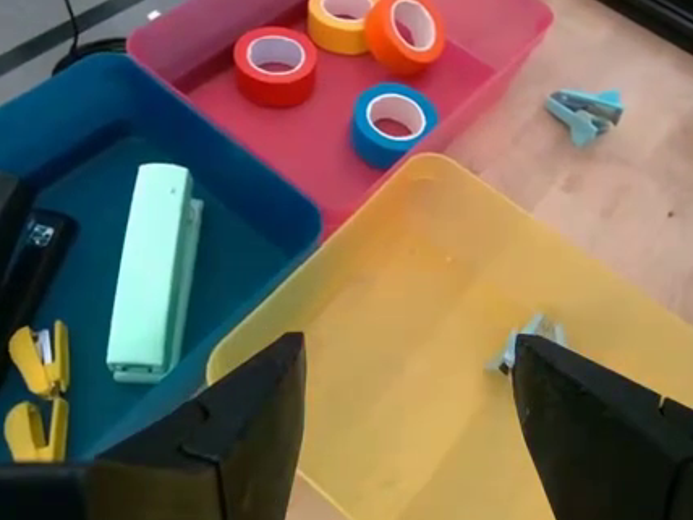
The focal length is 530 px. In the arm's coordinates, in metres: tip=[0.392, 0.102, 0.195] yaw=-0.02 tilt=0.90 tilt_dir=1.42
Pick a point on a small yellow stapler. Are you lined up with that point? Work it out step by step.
Small yellow stapler: at (38, 349)
Where the gripper would land if lowered vertically: (321, 484)
Error right in the picture ≈ -0.153 m
Error up in the picture ≈ 0.061 m
Picture right, in the arm's axes = (cos(yaw), sin(yaw)) = (cos(-0.02), sin(-0.02)) = (1.000, -0.020)
Picture up, in the arm's axes = (-sin(yaw), cos(yaw)) = (0.020, 1.000)
Move = error right * picture right + error up * picture up = -0.153 * (1.000, -0.020) + 0.061 * (0.020, 1.000) = (-0.152, 0.064) m
Target = tip + move = (0.392, 0.102) + (-0.152, 0.064) = (0.240, 0.166) m
Length of the move = sqrt((-0.152)^2 + 0.064^2) = 0.165 m
Lined up (within 0.02 m)? 0.165 >= 0.02, so no
